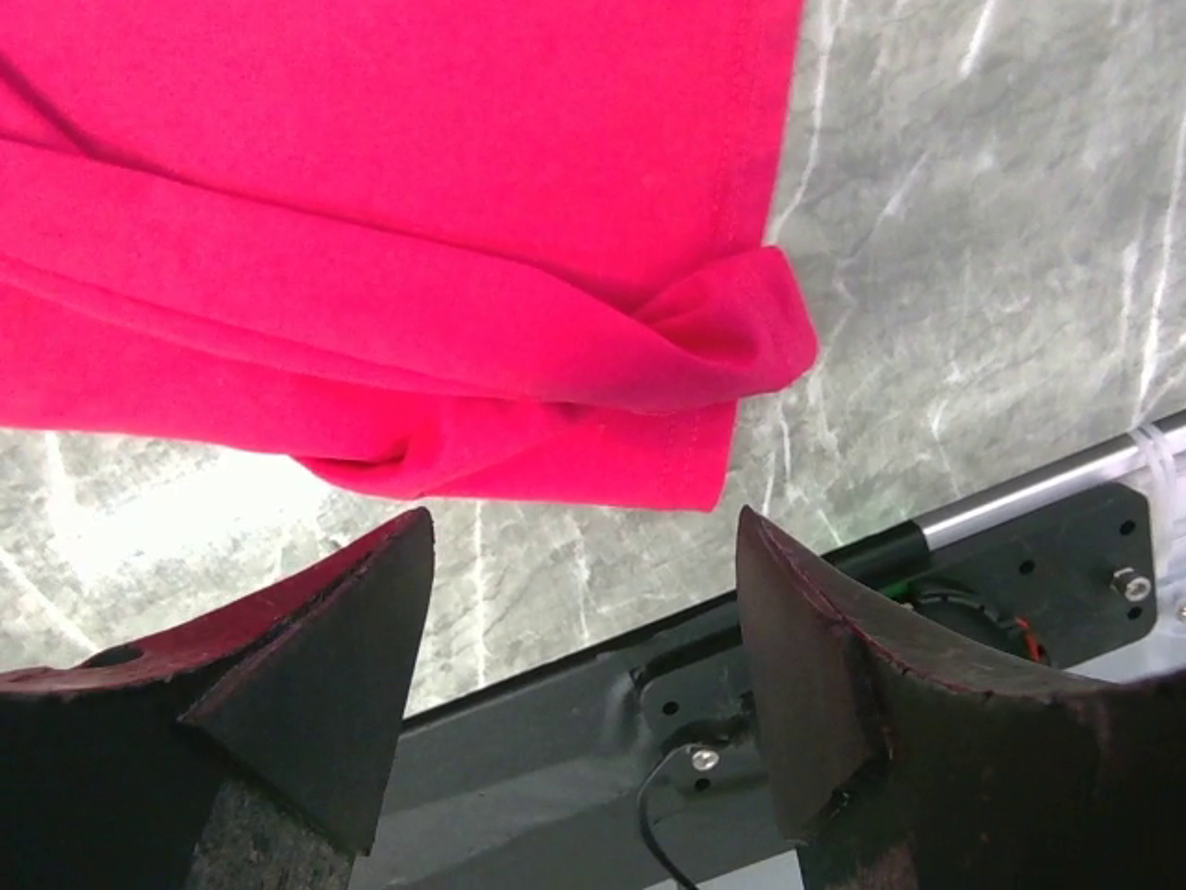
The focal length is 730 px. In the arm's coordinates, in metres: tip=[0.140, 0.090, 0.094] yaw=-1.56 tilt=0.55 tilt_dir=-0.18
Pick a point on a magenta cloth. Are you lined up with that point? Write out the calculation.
Magenta cloth: pixel (414, 249)
Where the gripper would land: (562, 414)
Error right in the picture ≈ -0.040 m
Error up in the picture ≈ 0.050 m
Picture right, in the arm's axes = (cos(yaw), sin(yaw)) = (cos(-1.56), sin(-1.56)) = (0.011, -1.000)
Picture up, in the arm's axes = (-sin(yaw), cos(yaw)) = (1.000, 0.011)
Move = error right × picture right + error up × picture up = -0.040 × (0.011, -1.000) + 0.050 × (1.000, 0.011) = (0.050, 0.041) m
Goal = tip + move = (0.140, 0.090) + (0.050, 0.041) = (0.190, 0.131) m
Length of the move = √(0.050² + 0.041²) = 0.065 m
Lined up (within 0.02 m)? 0.065 ≥ 0.02, so no
